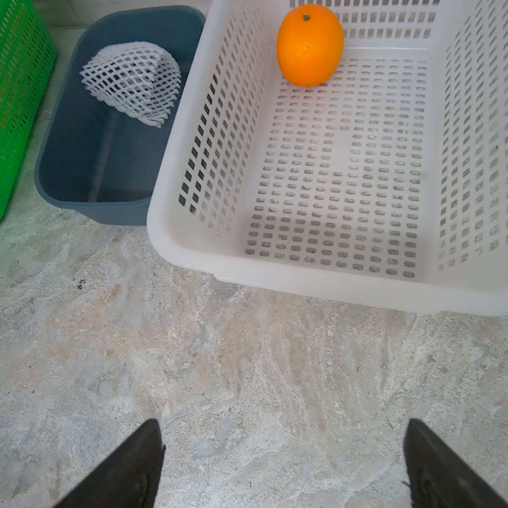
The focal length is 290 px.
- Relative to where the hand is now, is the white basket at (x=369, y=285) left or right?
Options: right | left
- right
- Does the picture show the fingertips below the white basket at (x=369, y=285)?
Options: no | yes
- yes
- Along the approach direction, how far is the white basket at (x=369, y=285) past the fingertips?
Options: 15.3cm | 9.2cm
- 9.2cm
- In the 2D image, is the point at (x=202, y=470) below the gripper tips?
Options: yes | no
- yes
